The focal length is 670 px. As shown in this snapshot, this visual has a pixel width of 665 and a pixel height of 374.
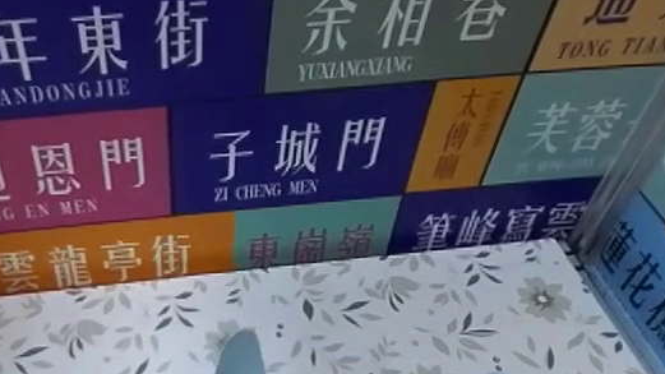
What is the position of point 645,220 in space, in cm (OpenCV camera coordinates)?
(40.3, 5.3, 100.0)

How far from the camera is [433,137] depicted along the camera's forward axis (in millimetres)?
894

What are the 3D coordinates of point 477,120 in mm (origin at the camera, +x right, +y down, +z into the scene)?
(168, -75, 893)

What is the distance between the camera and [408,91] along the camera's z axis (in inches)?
33.25

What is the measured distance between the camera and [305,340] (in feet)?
2.751

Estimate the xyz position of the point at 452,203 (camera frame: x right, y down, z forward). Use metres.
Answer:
(0.159, 0.026, 0.987)

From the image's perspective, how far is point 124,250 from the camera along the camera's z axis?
866mm

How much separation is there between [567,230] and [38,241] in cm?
75.5

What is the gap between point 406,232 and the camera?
991 millimetres

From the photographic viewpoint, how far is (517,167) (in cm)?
97.2

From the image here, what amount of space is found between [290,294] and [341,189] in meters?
0.151

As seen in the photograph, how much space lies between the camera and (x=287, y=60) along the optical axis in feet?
2.489

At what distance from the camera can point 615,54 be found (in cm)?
88.3

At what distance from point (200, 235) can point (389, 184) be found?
25.3cm

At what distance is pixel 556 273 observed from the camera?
3.271 ft
